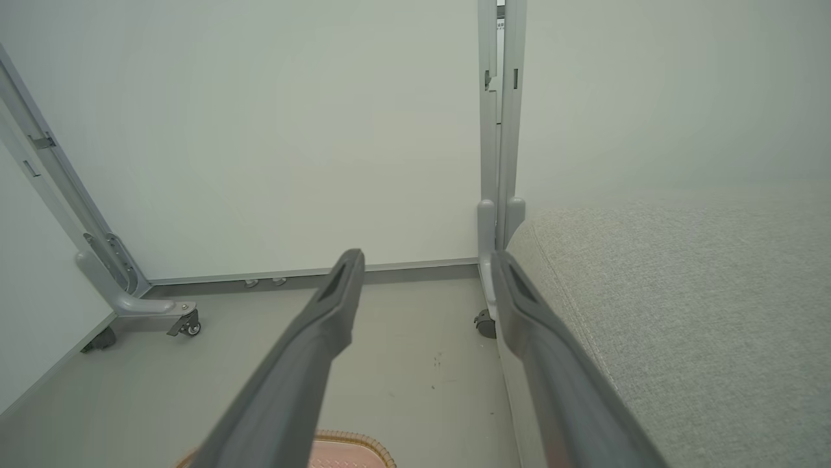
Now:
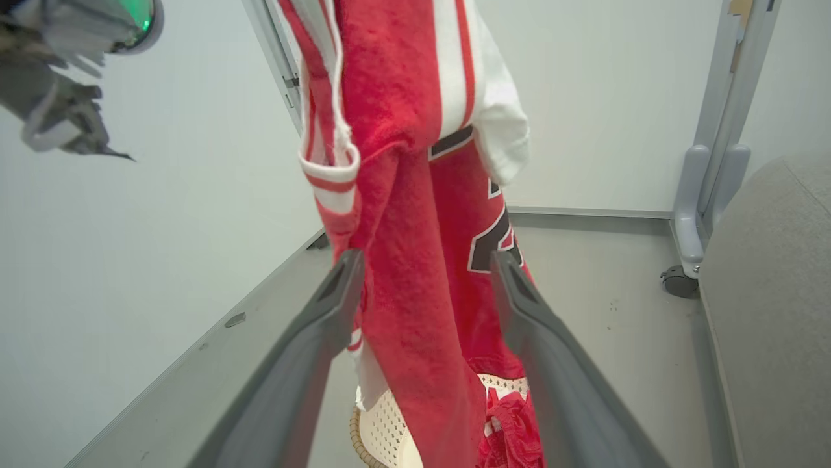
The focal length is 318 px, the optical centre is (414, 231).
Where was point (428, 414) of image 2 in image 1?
out of view
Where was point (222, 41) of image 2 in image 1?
out of view
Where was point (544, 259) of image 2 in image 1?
[375, 319]
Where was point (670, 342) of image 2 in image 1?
[486, 389]
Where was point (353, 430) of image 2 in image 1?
out of view
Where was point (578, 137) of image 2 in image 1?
[387, 197]
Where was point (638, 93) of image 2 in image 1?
[429, 157]
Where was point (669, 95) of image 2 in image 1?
[454, 158]
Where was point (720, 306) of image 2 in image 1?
[507, 360]
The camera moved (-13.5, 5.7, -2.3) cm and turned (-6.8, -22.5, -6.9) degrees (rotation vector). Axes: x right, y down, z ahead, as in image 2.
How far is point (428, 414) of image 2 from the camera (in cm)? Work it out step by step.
Same point in image 1: out of view, so can't triangulate
Depth by eye ≈ 15.4 cm
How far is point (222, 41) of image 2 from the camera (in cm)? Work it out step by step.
Same point in image 1: out of view, so can't triangulate
Depth by eye ≈ 69.6 cm
